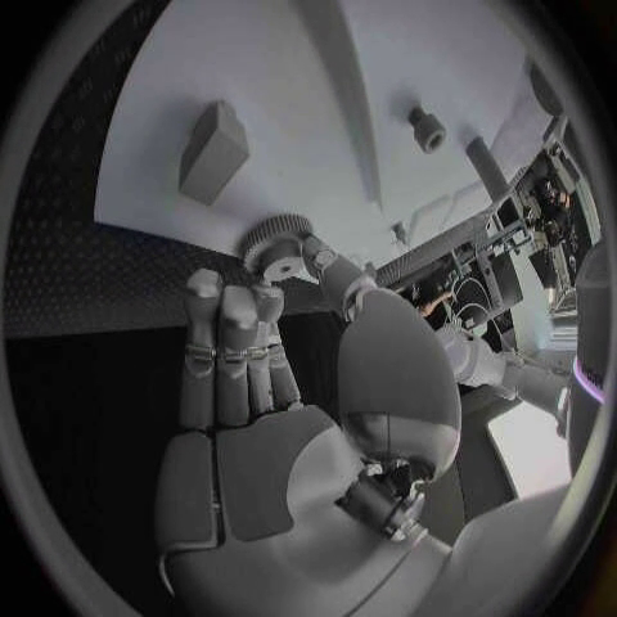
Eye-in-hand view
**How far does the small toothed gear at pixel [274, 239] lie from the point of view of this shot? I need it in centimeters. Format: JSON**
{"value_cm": 11.7}

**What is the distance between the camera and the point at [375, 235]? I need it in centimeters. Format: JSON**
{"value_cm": 19.5}

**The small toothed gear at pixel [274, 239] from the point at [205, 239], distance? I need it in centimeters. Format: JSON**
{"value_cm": 4.8}

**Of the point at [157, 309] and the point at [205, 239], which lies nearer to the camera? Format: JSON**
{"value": "point at [205, 239]"}

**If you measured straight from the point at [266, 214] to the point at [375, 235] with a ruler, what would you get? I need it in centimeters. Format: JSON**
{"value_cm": 14.5}

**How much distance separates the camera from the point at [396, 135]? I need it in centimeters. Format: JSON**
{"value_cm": 6.9}

